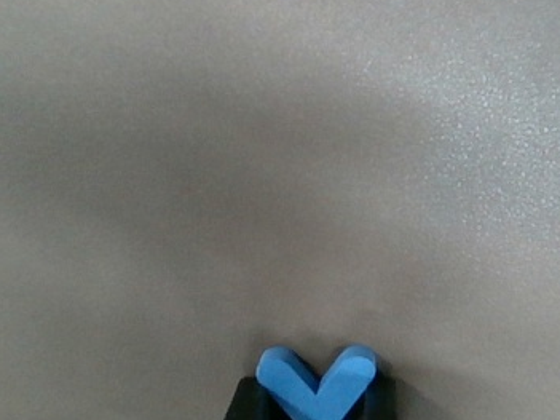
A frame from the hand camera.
The spot at (495, 146) appears at a camera distance of 14.3 cm.
The camera depth at the spot at (252, 275) is 15.4 cm.
In this image, the depth of the spot at (86, 208) is roughly 15.5 cm.
The camera is separated from the spot at (292, 31) by 14.5 cm.
The camera depth at the spot at (532, 371) is 14.9 cm.
